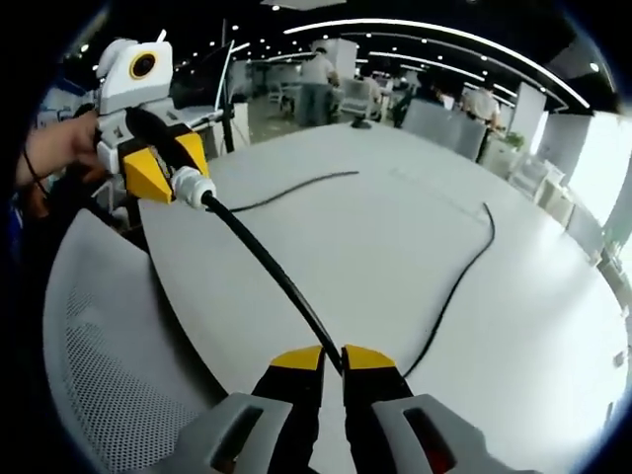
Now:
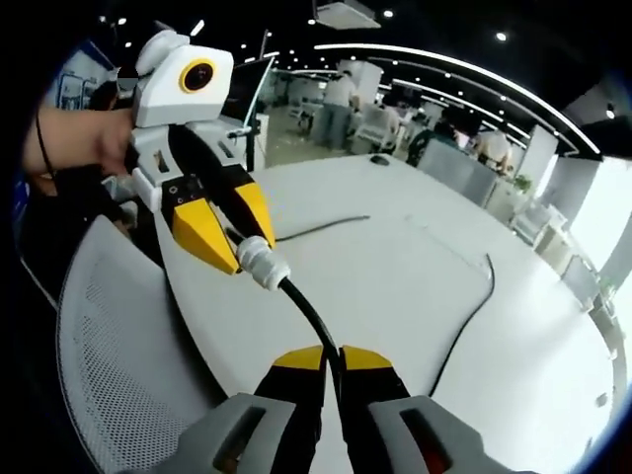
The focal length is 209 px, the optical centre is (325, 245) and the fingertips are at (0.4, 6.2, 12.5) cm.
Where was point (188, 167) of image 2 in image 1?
[139, 132]
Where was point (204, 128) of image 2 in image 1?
[156, 105]
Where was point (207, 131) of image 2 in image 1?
[158, 107]
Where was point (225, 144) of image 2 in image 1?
[172, 113]
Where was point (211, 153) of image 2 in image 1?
[158, 119]
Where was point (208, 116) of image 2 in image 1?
[158, 95]
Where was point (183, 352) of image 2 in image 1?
[169, 333]
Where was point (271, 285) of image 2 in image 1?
[194, 199]
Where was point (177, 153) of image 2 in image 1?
[131, 126]
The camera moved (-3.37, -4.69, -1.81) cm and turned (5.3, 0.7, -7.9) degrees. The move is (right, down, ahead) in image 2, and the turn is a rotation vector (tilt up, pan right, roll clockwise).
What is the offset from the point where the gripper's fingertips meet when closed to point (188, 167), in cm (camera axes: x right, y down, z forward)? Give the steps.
Same point in image 1: (139, 132)
Lens distortion: too large to triangulate
Estimated depth ≈ 13.9 cm
Right of the camera ≈ -11.5 cm
Down from the camera ≈ -6.6 cm
Offset = (right, down, depth) − fingertips = (-11.5, -6.6, 13.9) − (0.4, 6.2, 12.5) = (-11.9, -12.8, 1.4) cm
Between the fingers? no
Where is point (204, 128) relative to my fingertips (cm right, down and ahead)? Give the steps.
Same point in image 1: (156, 105)
Lens distortion: too large to triangulate
Estimated depth ≈ 13.7 cm
Right of the camera ≈ -10.4 cm
Down from the camera ≈ -10.1 cm
Offset = (right, down, depth) − fingertips = (-10.4, -10.1, 13.7) − (0.4, 6.2, 12.5) = (-10.8, -16.3, 1.2) cm
Between the fingers? no
